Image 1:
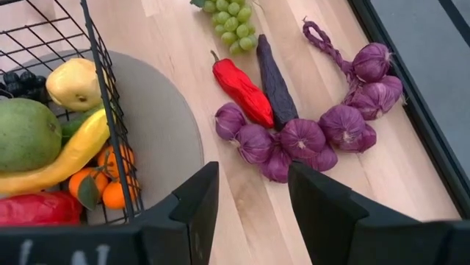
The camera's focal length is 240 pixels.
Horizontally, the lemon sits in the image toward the left.
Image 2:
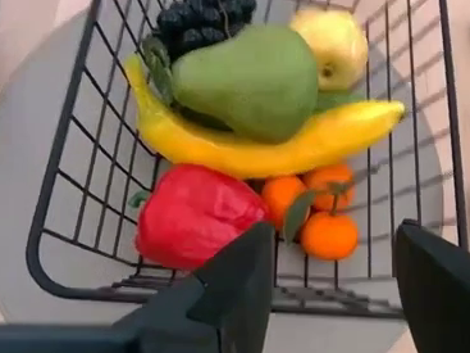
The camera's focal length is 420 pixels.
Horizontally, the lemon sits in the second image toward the right.
